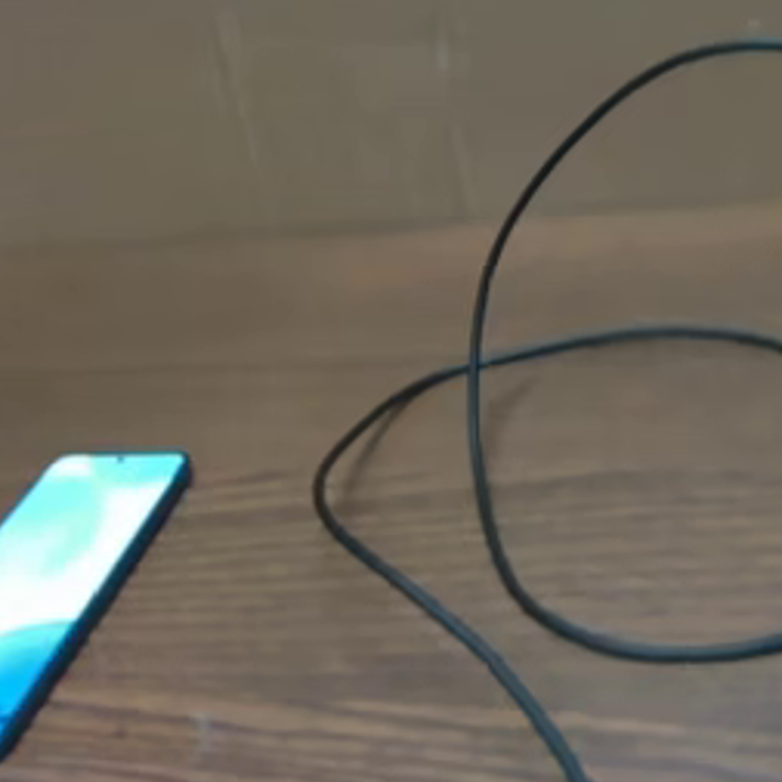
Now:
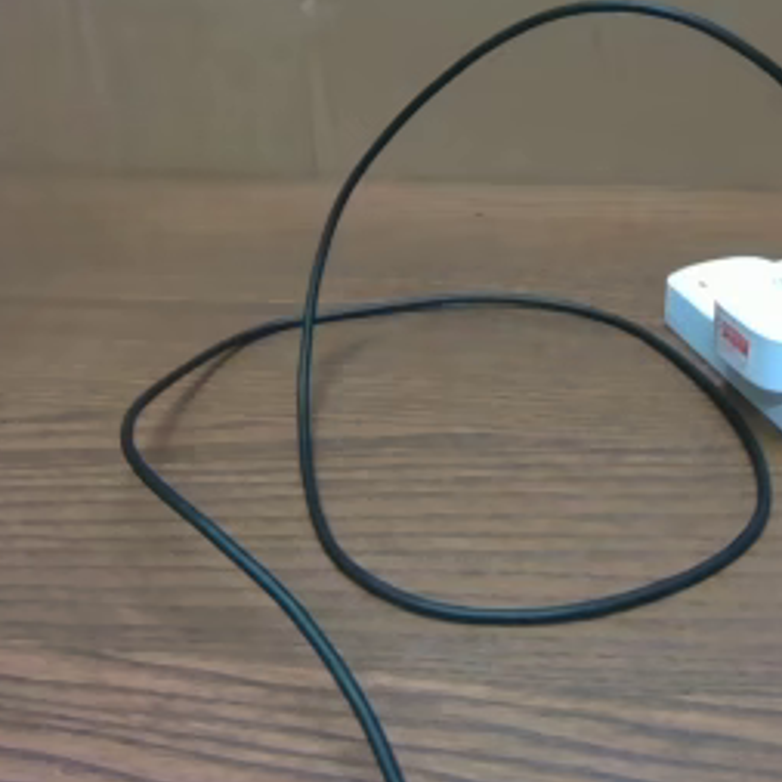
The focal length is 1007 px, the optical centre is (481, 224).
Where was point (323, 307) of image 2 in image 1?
[486, 352]
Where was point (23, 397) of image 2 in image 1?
[221, 461]
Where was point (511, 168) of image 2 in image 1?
[654, 195]
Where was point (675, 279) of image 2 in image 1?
out of view
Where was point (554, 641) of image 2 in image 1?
[742, 677]
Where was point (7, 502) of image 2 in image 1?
[217, 562]
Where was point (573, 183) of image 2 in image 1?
[718, 205]
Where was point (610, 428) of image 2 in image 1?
[778, 456]
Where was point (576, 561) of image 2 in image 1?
[756, 594]
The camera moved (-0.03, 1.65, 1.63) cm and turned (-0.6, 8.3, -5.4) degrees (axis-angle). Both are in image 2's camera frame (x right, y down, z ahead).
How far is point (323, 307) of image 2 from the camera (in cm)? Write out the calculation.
In image 1: (486, 352)
Lens distortion: small
Corrected for the turn = (486, 352) rotated by (0.6, -8.3, 5.4) degrees = (328, 336)
Disparity in y = 336 − 307 = 29 px
Pixels from centre = 336 − 224 = 112 px
Depth = (focal length × move down − pixels from centre × move ahead) / disparity = (1007 × 1.65 − 112 × 1.63) / 29 = (1661.55 − 182.56) / 29 = 1478.99 / 29 = 51.0 cm
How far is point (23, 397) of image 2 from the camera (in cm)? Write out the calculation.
In image 1: (221, 461)
Lens distortion: small
Corrected for the turn = (221, 461) rotated by (0.6, -8.3, 5.4) degrees = (37, 428)
Disparity in y = 428 − 397 = 31 px
Pixels from centre = 428 − 224 = 204 px
Depth = (focal length × move down − pixels from centre × move ahead) / disparity = (1007 × 1.65 − 204 × 1.63) / 31 = (1661.55 − 332.52) / 31 = 1329.03 / 31 = 42.9 cm
